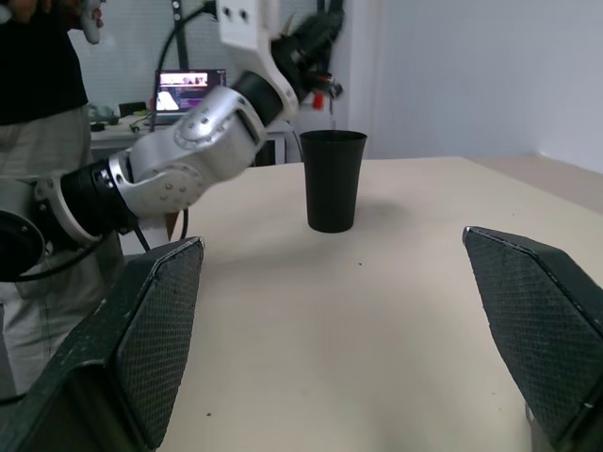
Which is closer: the spot at pixel (62,117), the spot at pixel (230,102)? Use a full sentence.
Answer:
Comparing how far the spot at pixel (62,117) and the spot at pixel (230,102) are from the camera, the nearer is the spot at pixel (230,102).
Tell me the distance from the camera to the spot at pixel (125,311). Use a full sentence.
Answer:
In camera coordinates, the spot at pixel (125,311) has a depth of 2.5 inches.
depth check: the spot at pixel (239,138) beyond the spot at pixel (538,290)?
Answer:
Yep.
Estimate the distance between the camera and the spot at pixel (355,154). Use a full sentence.
Answer:
Along the camera's viewing axis, the spot at pixel (355,154) is 16.6 inches out.
